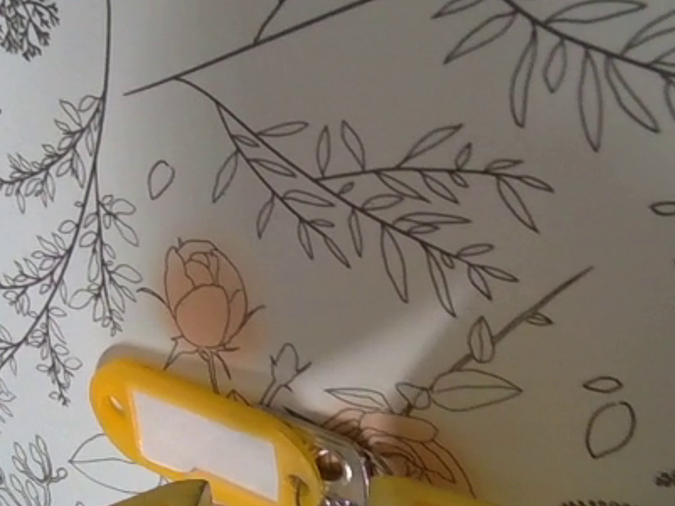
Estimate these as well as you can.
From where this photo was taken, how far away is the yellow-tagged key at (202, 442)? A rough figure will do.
About 11 cm.
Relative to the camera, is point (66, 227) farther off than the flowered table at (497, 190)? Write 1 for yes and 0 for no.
1
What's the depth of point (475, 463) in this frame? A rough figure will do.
It's about 9 cm away.
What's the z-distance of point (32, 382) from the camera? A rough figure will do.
The camera is 13 cm from point (32, 382).
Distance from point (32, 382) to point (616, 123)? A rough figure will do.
12 cm or so.
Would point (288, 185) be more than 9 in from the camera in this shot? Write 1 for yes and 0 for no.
0
